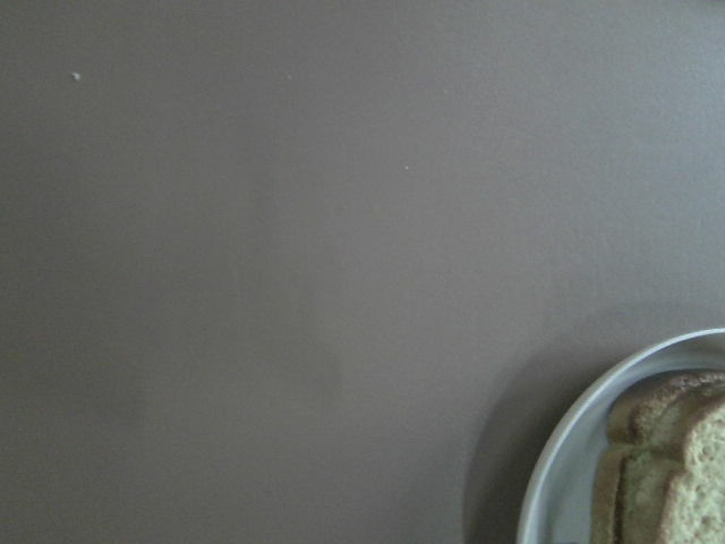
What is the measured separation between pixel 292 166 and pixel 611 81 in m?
0.162

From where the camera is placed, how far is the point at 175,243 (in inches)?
8.55

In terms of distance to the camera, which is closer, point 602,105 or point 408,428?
point 408,428

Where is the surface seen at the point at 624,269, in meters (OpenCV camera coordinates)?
(0.128, -0.003, 0.257)

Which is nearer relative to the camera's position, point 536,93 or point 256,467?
point 256,467

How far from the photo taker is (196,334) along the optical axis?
0.716 feet

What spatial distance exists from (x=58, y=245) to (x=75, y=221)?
0.011 meters

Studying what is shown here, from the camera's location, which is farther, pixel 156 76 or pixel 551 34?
pixel 551 34

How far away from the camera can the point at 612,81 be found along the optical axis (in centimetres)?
25.8

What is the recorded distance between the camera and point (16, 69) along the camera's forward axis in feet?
0.677

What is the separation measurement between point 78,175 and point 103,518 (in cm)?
13.8

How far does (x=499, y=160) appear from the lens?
0.805ft

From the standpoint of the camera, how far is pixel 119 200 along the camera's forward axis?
21.3 cm

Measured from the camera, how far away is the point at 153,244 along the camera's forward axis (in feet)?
0.707

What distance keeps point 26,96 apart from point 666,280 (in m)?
0.298

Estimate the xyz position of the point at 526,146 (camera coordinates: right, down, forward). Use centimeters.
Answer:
(7.7, -6.0, 24.8)

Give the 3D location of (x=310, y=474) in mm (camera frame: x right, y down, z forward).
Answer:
(-22, 86, 227)

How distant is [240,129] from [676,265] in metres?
0.220

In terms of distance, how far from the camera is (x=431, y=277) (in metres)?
0.238

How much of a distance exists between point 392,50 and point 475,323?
0.129 meters

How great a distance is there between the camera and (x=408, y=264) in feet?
0.775
